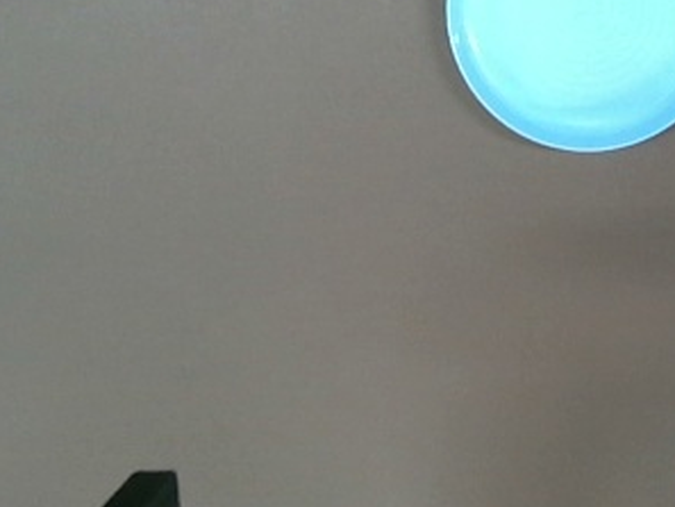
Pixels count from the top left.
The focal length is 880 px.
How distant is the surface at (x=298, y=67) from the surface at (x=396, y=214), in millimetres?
120 millimetres.
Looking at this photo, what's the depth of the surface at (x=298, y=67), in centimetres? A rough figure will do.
60 centimetres.
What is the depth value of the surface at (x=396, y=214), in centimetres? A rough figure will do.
62 centimetres.
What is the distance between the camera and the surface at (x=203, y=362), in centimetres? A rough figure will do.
67 centimetres.
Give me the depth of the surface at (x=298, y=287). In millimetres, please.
645 millimetres.
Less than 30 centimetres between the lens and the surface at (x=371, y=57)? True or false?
False.
